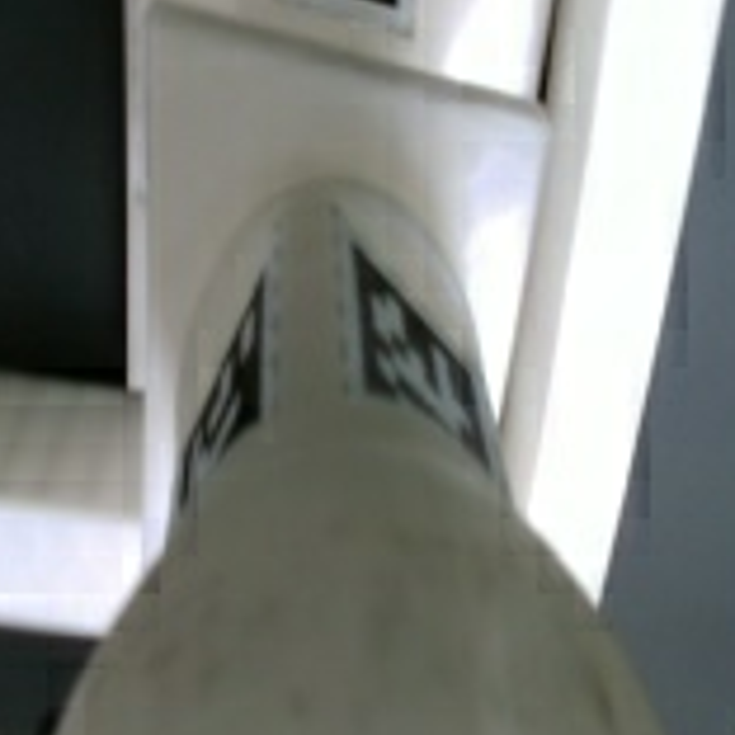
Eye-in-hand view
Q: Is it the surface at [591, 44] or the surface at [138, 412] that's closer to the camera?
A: the surface at [591, 44]
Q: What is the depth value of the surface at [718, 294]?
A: 19.1 centimetres
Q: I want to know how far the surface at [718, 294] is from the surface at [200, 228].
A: 14.0 centimetres
